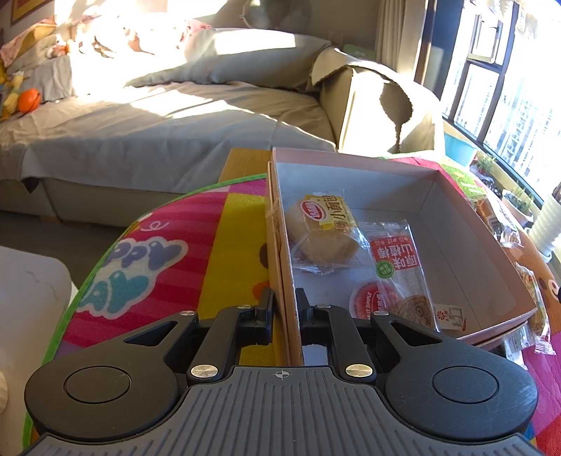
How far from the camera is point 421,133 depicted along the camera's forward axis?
0.592m

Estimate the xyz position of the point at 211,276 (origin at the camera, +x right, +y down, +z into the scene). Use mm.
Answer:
(-54, 34, 196)

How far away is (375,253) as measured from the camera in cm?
18.8

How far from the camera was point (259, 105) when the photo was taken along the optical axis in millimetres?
784

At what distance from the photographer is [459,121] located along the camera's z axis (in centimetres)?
260.3

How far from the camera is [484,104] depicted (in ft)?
6.780

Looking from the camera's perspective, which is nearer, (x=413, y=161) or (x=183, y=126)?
(x=413, y=161)

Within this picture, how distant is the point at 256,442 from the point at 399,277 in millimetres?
166

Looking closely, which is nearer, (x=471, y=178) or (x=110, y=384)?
(x=110, y=384)

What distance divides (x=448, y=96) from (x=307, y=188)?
3.708 metres

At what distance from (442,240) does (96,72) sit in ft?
5.156

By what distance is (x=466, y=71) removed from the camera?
7.190ft

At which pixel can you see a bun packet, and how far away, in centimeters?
[323,232], 19.5 centimeters

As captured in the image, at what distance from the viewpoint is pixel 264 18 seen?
94.0 cm

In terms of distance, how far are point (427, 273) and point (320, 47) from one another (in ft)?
3.663

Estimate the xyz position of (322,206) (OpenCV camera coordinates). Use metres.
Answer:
(0.034, -0.021, 0.219)

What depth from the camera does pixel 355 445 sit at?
0.035 meters

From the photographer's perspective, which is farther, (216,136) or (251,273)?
(216,136)

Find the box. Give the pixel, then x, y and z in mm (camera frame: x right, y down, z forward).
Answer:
(351, 160), at (66, -68, 238)
